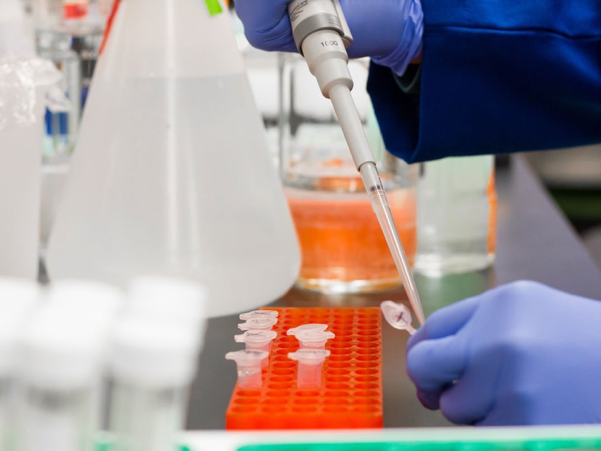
Going straight from the glass beaker @ x=338, y=189 to the vial cap @ x=306, y=328 covers 0.191m.
The depth of the spot at x=161, y=56 minus the depth of the clear pipette tip @ x=390, y=234 comes out to 0.085m.
Comparing how far the vial cap @ x=306, y=328 and the glass beaker @ x=338, y=189 are from the camera, the farther is the glass beaker.
